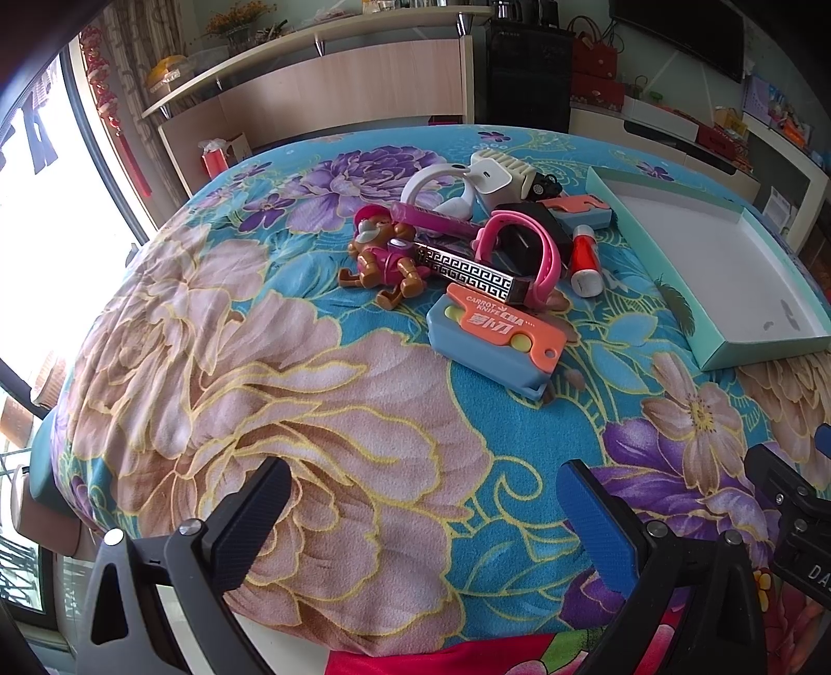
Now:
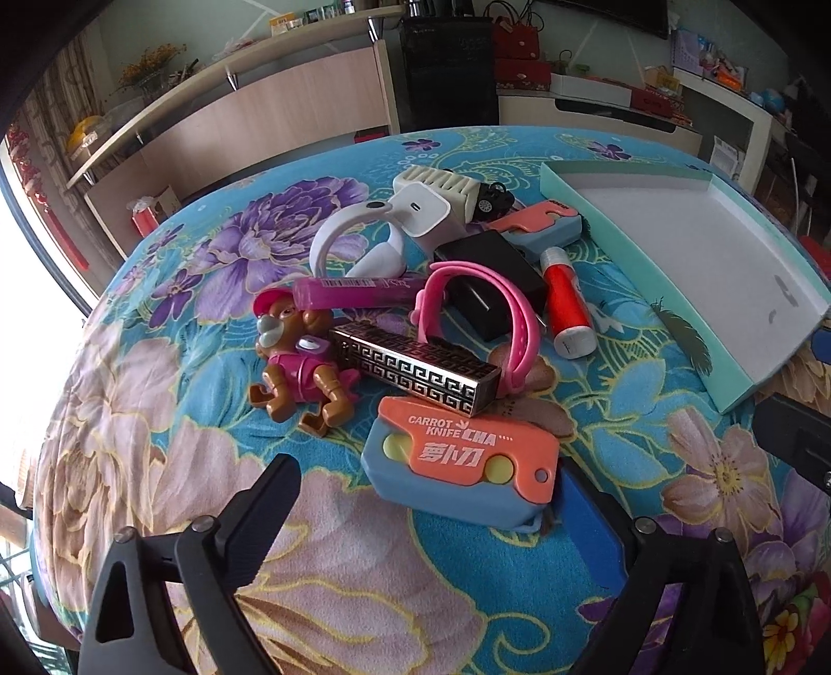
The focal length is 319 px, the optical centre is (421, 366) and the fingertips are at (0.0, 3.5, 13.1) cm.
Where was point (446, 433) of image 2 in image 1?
[490, 311]
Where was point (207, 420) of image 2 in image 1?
[292, 293]
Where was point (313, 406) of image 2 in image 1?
[389, 288]
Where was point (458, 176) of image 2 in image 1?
[521, 162]
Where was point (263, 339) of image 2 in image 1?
[361, 236]
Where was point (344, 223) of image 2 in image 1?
[432, 174]
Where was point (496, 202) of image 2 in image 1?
[547, 188]
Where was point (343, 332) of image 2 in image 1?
[421, 244]
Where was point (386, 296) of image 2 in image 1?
[456, 229]
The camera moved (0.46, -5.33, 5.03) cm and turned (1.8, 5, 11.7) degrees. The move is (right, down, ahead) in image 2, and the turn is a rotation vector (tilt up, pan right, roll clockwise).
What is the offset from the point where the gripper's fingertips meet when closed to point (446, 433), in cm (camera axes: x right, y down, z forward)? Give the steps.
In image 1: (490, 311)
Lens distortion: small
Without the rotation = (490, 311) rotated by (-1.8, -5, -11.7) degrees = (450, 312)
Parallax in y = 312 - 433 = -121 px
Pixels from centre = 312 - 366 = -54 px
Depth = (focal length × move down - pixels from centre × move ahead) / parallax = (319 × (-5.33) - (-54) × 5.03) / (-121) = (-1700.27 - (-271.62)) / (-121) = -1428.65 / (-121) = 11.8 cm
Right of the camera = (x - centre x) × depth / focal length = (446 - 421) × 11.8 / 319 = 0.9 cm
Down from the camera = (y - centre y) × depth / focal length = (433 - 366) × 11.8 / 319 = 2.5 cm
From the fingertips = (right, down, depth) - fingertips = (0.9, 2.5, 11.8) - (0.0, 3.5, 13.1) = (0.9, -1.0, -1.3) cm
Is that point where the fingertips would close? maybe
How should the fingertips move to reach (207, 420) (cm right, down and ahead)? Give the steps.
In image 1: (292, 293)
Lens distortion: too large to triangulate
Estimated depth ≈ 14.7 cm
Right of the camera ≈ -11.9 cm
Down from the camera ≈ 3.0 cm
From the fingertips = (right, down, depth) - fingertips = (-11.9, 3.0, 14.7) - (0.0, 3.5, 13.1) = (-11.9, -0.5, 1.6) cm
Is that point where the fingertips would close? no
